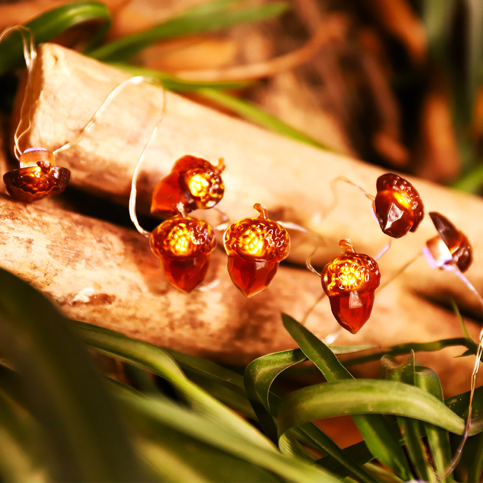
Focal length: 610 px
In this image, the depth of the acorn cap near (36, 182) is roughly 139 mm.
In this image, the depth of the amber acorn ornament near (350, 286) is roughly 140 mm.
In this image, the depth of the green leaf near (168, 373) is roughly 128 mm.
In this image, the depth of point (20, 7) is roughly 186 mm.
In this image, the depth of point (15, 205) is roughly 143 mm.
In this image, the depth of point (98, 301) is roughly 149 mm.
